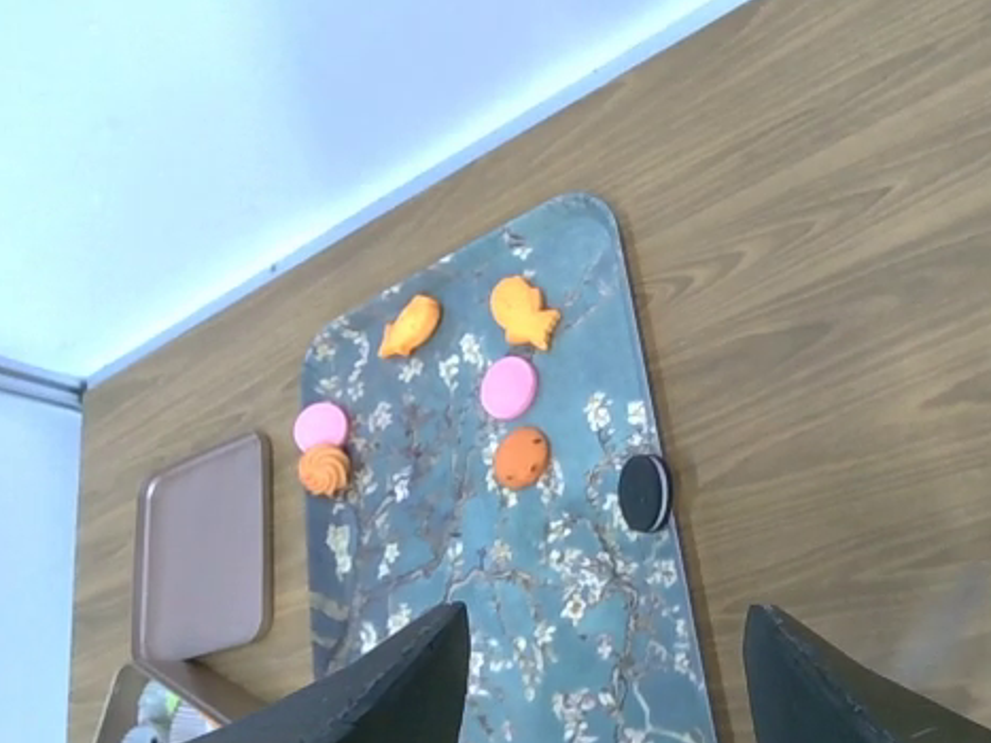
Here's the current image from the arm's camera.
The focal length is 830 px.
Query: What's the camera's distance to the pink disc at column 508, row 387?
Result: 57 cm
Query: Right or left: which way to slide the gripper toward the black disc at column 646, row 491?
Result: right
Query: Check whether the pink disc at column 508, row 387 lies right of the TCP.
Result: no
Query: What is the projected distance from the fingertips to the black disc at column 646, row 491 along the approach direction?
Result: 22 cm
